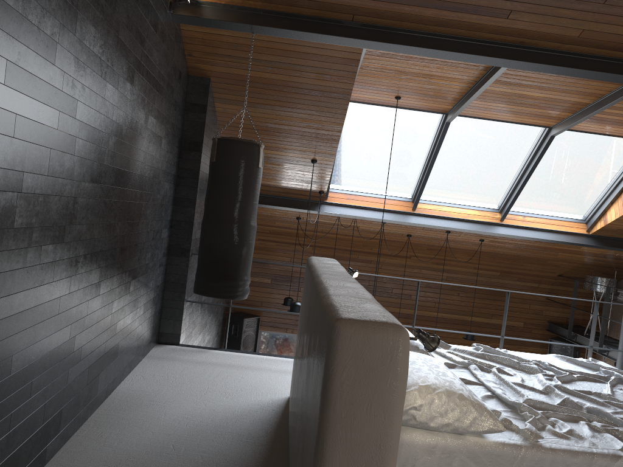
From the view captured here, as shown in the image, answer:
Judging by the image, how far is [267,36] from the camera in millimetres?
4599

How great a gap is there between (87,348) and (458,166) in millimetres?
5625

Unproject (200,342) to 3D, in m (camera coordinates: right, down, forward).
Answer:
(-1.39, 1.38, 6.75)

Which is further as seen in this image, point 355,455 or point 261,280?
point 261,280

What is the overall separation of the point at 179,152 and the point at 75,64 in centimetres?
273

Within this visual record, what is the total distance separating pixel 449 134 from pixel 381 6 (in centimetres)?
314

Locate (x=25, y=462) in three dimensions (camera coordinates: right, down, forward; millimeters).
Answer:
(-1304, 1051, 2463)

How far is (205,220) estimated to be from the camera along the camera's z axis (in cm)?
427

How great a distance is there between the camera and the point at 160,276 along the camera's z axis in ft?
16.6

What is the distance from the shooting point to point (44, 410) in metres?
2.61

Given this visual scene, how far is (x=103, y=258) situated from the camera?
3250 millimetres

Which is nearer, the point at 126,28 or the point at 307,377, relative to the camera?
the point at 307,377

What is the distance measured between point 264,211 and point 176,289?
327 cm

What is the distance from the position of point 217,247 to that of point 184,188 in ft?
4.21

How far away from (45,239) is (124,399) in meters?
1.74

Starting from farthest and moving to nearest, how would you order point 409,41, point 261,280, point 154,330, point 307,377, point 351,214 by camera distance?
point 261,280
point 351,214
point 154,330
point 409,41
point 307,377

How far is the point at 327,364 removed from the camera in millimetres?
1617

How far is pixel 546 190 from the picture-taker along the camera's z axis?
765cm

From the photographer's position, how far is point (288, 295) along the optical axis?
9.99 m

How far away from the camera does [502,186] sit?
301 inches

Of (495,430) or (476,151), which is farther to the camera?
(476,151)

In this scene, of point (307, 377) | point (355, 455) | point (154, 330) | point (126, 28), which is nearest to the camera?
point (355, 455)

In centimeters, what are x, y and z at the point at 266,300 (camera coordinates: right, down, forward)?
(-83, 126, 998)
